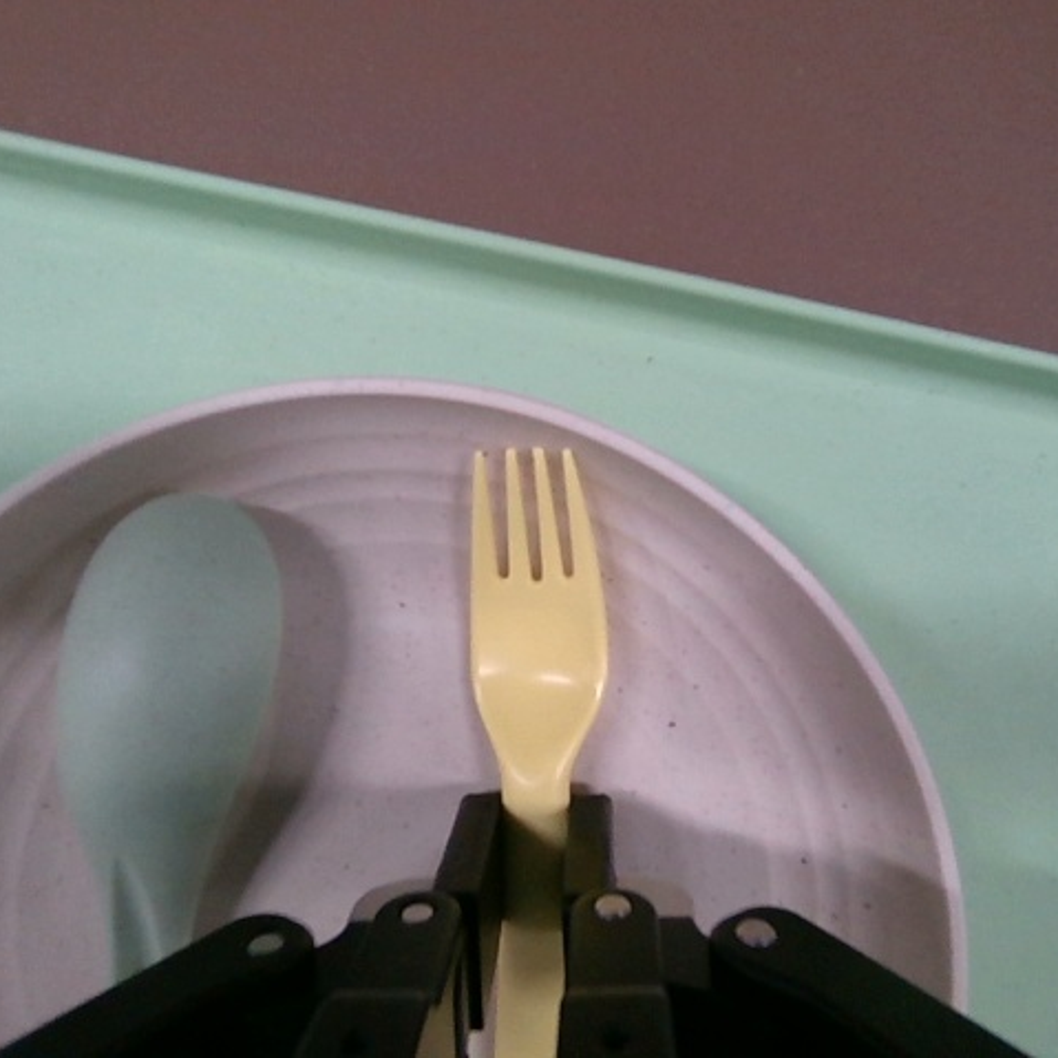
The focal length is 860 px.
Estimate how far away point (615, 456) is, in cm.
15.2
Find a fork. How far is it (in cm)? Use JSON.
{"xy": [535, 606], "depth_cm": 15.2}
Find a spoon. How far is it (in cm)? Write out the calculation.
Location: (168, 661)
Edges: (110, 949), (201, 496)
Size in pixels = sqrt((201 - 110)^2 + (949 - 496)^2) = 462 px
True size ≈ 7.9 cm
Distance = focal length * true size / size in pixels = 860 * 7.9 / 462 = 14.7 cm
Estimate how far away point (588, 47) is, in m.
0.172
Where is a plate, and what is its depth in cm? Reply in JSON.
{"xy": [752, 747], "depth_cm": 16.5}
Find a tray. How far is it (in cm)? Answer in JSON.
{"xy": [1052, 537], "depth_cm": 17.0}
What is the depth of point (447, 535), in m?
0.164
